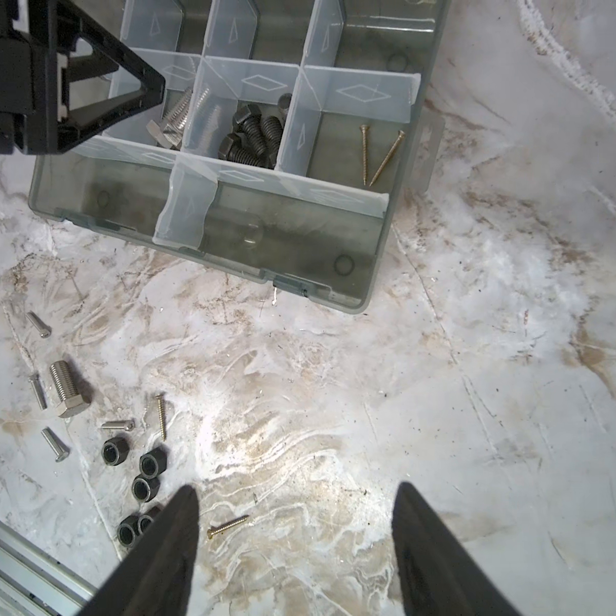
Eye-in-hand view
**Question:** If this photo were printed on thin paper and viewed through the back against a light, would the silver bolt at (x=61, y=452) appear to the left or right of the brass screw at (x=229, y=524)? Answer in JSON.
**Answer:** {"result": "right"}

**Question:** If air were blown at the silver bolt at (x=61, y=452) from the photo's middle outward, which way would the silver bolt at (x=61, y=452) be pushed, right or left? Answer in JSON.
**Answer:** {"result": "left"}

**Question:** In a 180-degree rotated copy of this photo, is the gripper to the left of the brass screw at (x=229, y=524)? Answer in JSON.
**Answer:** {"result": "yes"}

